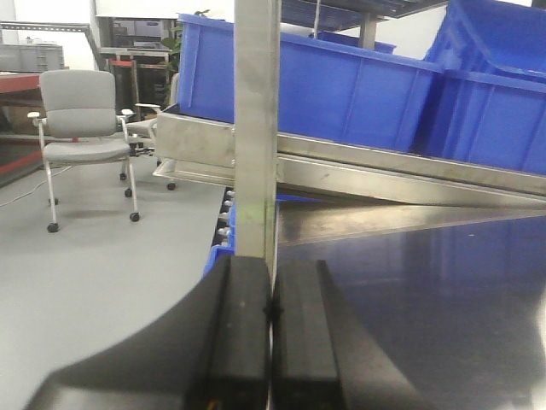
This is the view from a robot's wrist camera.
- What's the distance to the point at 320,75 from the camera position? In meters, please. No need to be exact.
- 0.74 m, roughly.
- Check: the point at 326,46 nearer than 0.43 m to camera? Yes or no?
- no
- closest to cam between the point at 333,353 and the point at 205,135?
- The nearer one is the point at 333,353.
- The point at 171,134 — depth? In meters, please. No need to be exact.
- 0.65 m or so.
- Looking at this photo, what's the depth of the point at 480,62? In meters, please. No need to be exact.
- I'd estimate 0.71 m.
